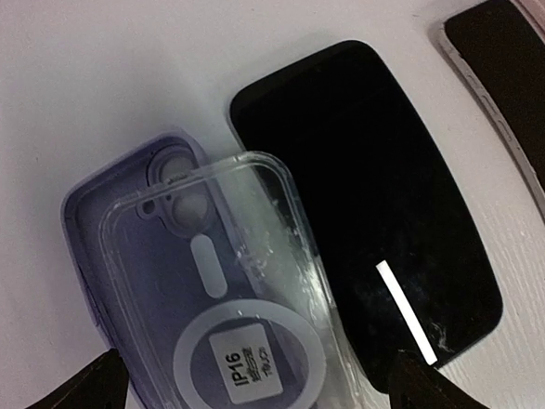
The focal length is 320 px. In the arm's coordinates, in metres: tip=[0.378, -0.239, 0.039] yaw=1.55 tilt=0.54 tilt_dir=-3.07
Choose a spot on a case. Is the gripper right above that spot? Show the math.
Case: at (212, 302)
Spot straight below the gripper: (263, 350)
Offset right in the image ≈ -0.021 m
Offset up in the image ≈ 0.020 m
Image right, in the arm's axes = (cos(yaw), sin(yaw)) = (cos(1.55), sin(1.55)) = (0.021, 1.000)
Image up, in the arm's axes = (-sin(yaw), cos(yaw)) = (-1.000, 0.021)
Move = offset right * image right + offset up * image up = -0.021 * (0.021, 1.000) + 0.020 * (-1.000, 0.021) = (-0.020, -0.021) m
Target = tip + move = (0.378, -0.239) + (-0.020, -0.021) = (0.358, -0.260) m
Length of the move = sqrt((-0.020)^2 + (-0.021)^2) = 0.029 m
Lined up (within 0.02 m)? 0.029 >= 0.02, so no
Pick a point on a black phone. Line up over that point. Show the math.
Black phone: at (406, 263)
Spot straight below the gripper: (263, 350)
Offset right in the image ≈ 0.057 m
Offset up in the image ≈ 0.035 m
Image right, in the arm's axes = (cos(yaw), sin(yaw)) = (cos(1.55), sin(1.55)) = (0.021, 1.000)
Image up, in the arm's axes = (-sin(yaw), cos(yaw)) = (-1.000, 0.021)
Move = offset right * image right + offset up * image up = 0.057 * (0.021, 1.000) + 0.035 * (-1.000, 0.021) = (-0.034, 0.058) m
Target = tip + move = (0.378, -0.239) + (-0.034, 0.058) = (0.344, -0.181) m
Length of the move = sqrt((-0.034)^2 + 0.058^2) = 0.067 m
Lined up to begin with (within 0.02 m)? 0.067 >= 0.02, so no
